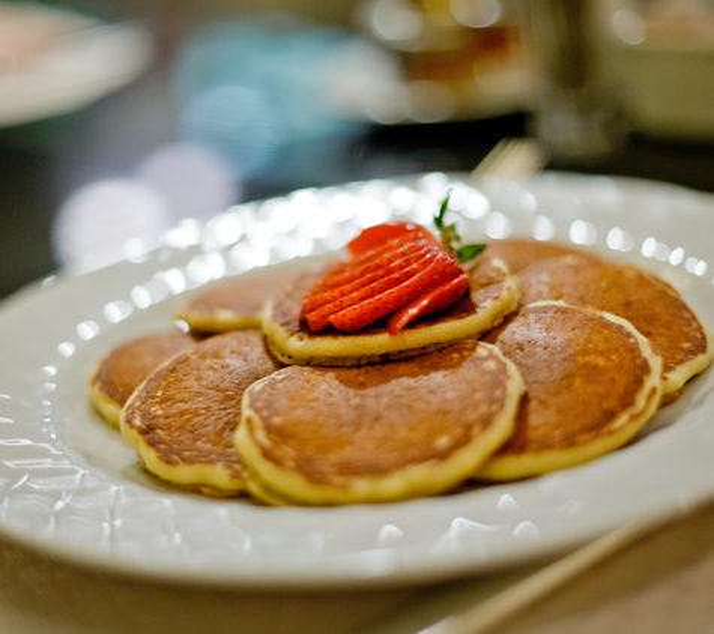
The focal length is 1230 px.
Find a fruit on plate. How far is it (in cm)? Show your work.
Position in the image: (391, 277)
Edge pixels: (301, 316), (483, 245)
Size in pixels = √((483 − 301)² + (316 − 245)²) = 195 px
True size ≈ 5.3 cm
Depth = focal length × true size ÷ size in pixels = 1230 × 5.3 ÷ 195 = 33.4 cm
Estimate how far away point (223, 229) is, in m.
0.46
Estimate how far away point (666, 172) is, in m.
0.53
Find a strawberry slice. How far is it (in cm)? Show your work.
Position in the image: (364, 275)
Edge pixels: (302, 304), (433, 244)
Size in pixels = √((433 − 302)² + (304 − 244)²) = 144 px
True size ≈ 4.0 cm
Depth = focal length × true size ÷ size in pixels = 1230 × 4.0 ÷ 144 = 34.2 cm
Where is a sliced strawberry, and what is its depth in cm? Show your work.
Position in the image: (399, 295)
Edge pixels: (335, 326), (457, 263)
Size in pixels = √((457 − 335)² + (326 − 263)²) = 137 px
True size ≈ 3.6 cm
Depth = focal length × true size ÷ size in pixels = 1230 × 3.6 ÷ 137 = 32.3 cm
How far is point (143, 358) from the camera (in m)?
0.36
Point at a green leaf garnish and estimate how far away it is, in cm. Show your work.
Position in the image: (454, 236)
Edge pixels: (439, 206), (469, 260)
Size in pixels = √((469 − 439)² + (260 − 206)²) = 62 px
True size ≈ 1.8 cm
Depth = focal length × true size ÷ size in pixels = 1230 × 1.8 ÷ 62 = 35.7 cm
